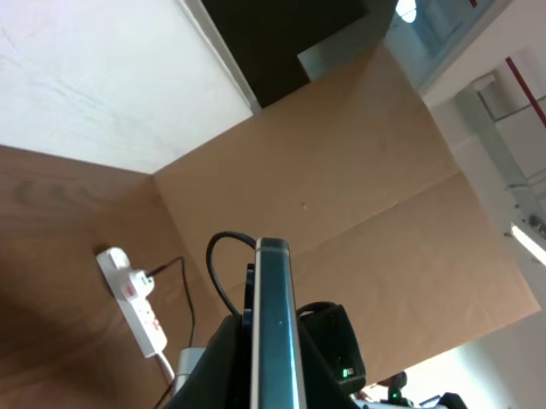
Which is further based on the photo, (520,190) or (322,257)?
(520,190)

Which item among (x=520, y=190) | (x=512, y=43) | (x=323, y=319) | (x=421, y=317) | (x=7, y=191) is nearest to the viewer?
(x=323, y=319)

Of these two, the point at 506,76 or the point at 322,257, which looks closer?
the point at 322,257

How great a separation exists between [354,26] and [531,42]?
6.478 feet

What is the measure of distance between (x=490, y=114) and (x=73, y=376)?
319.4cm

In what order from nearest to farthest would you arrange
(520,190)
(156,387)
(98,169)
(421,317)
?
(156,387) < (98,169) < (421,317) < (520,190)

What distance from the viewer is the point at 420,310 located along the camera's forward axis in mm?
978

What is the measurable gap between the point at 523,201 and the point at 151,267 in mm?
3052

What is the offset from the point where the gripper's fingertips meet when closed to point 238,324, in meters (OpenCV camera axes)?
(-0.005, -0.005, -0.008)

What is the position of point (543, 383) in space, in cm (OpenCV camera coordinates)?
(211.8, 140.7, 291.9)

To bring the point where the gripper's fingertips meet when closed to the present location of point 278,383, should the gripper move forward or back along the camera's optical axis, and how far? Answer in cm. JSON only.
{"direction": "back", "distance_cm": 3.3}

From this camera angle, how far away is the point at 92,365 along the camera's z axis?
525 millimetres

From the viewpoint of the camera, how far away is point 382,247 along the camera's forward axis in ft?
3.26

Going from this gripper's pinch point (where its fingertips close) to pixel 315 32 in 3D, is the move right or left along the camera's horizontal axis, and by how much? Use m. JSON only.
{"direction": "right", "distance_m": 0.107}

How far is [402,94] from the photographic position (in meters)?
0.98

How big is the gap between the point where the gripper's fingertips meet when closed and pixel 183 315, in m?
0.83

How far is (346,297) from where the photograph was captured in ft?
3.31

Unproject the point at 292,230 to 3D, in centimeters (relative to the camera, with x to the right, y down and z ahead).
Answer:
(5.4, 7.1, 103.2)

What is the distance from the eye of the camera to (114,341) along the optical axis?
23.37 inches

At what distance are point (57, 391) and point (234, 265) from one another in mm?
632

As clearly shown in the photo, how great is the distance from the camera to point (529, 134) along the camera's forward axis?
107.14 inches

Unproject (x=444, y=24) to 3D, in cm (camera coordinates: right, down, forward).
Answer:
(136.5, -144.0, 295.9)

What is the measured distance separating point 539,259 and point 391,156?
8.232 ft

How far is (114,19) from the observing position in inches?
17.49

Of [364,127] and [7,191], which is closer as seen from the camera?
[7,191]

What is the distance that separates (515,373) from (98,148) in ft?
11.45

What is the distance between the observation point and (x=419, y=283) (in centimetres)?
97.9
